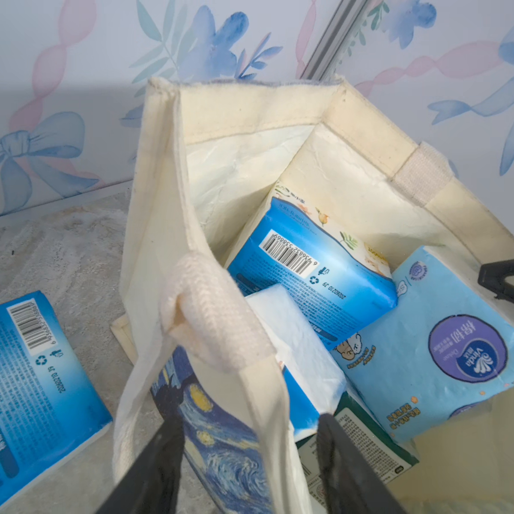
1. Would the centre of the photo get closer to the light blue pack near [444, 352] if the light blue pack were nudged slightly rightward?
No.
2. With the camera held level facing south, which way from centre lies the light blue pack, east or west?
West.
